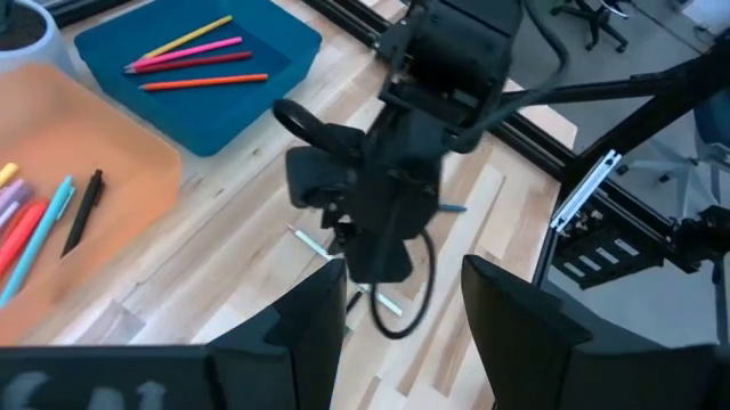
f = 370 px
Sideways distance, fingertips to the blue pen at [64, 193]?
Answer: left: 326 mm
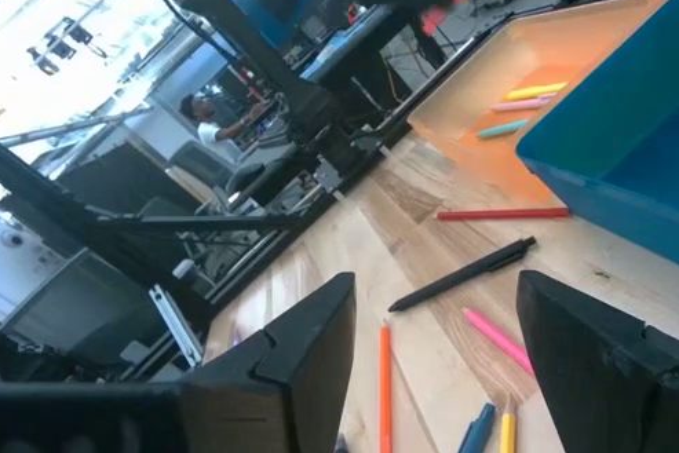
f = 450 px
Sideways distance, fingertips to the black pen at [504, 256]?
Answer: right: 74 mm
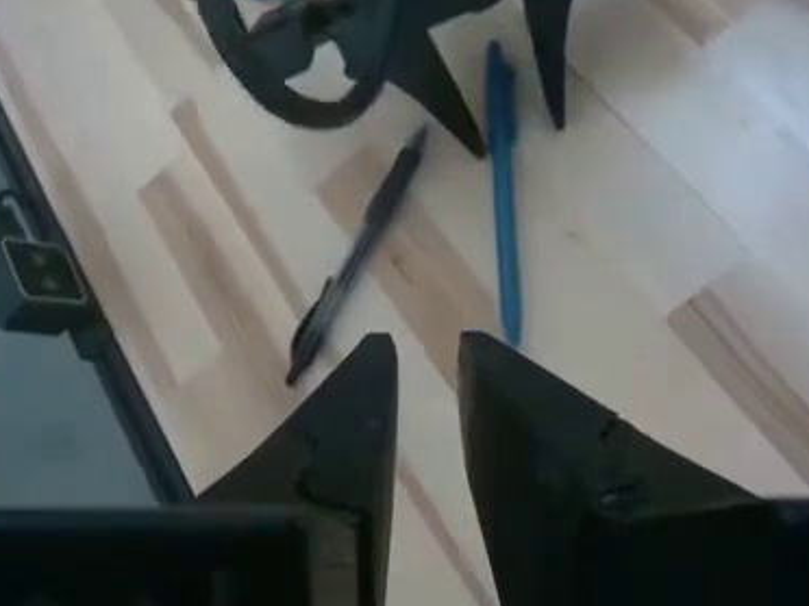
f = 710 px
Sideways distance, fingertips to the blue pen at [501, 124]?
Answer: right: 56 mm
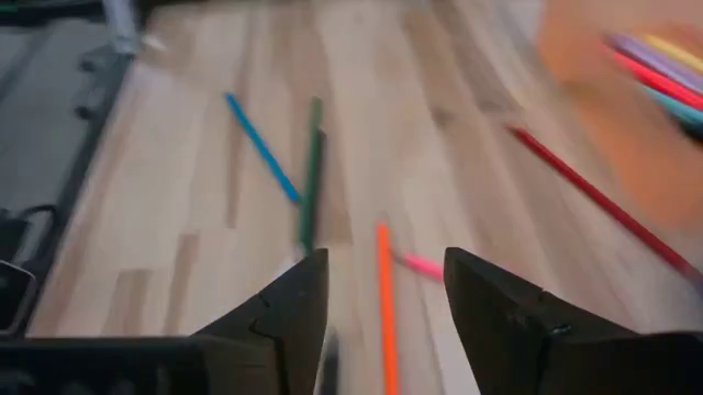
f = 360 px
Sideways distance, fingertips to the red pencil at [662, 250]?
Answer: right: 204 mm
